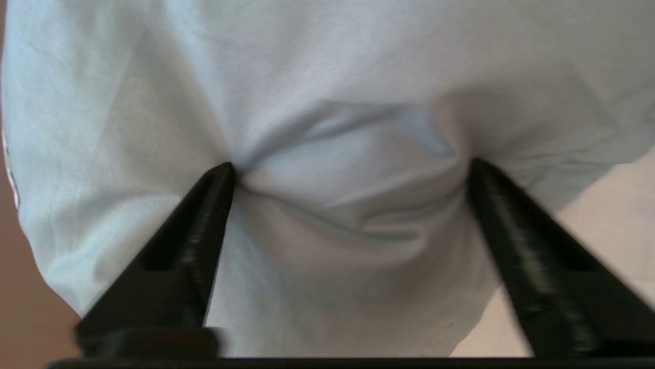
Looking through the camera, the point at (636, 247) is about 16.3 centimetres away.
